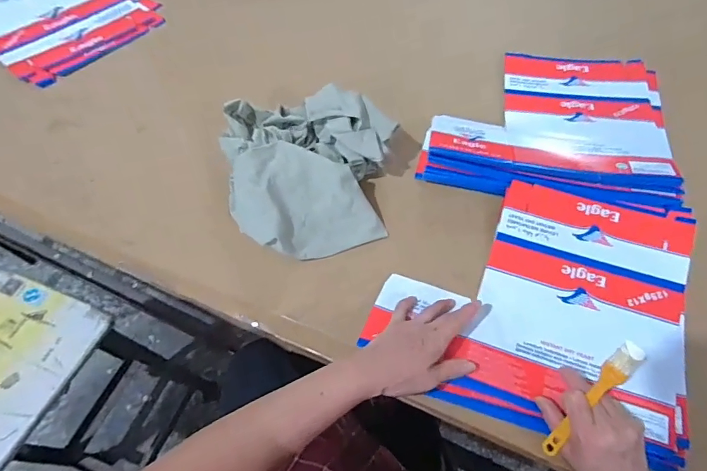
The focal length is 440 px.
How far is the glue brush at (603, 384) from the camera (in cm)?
42.7
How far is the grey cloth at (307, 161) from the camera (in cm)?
59.7
